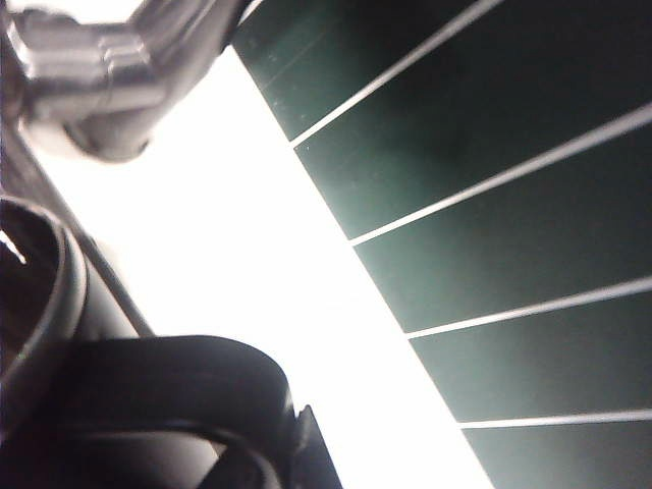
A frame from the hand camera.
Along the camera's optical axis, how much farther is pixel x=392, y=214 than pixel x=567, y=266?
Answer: 4.3 cm
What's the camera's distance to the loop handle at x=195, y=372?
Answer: 8.7 cm
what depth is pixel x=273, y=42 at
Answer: 27.8 cm
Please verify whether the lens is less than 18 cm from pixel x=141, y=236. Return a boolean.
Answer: false
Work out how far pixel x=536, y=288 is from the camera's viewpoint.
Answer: 25.8 cm
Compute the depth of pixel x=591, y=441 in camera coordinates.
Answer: 28.1 cm
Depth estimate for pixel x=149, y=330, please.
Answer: 26.0 cm
